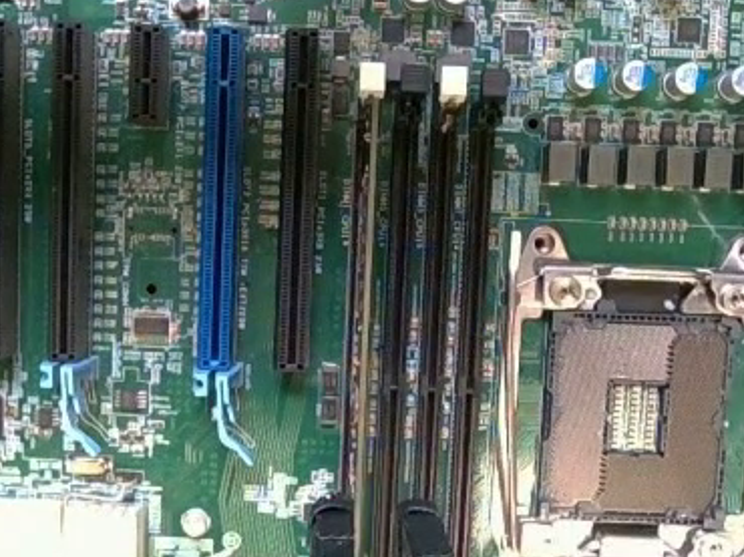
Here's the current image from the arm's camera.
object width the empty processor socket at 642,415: 4.8cm.
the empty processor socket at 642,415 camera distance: 21.8cm.
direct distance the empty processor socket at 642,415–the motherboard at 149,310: 13.9cm.
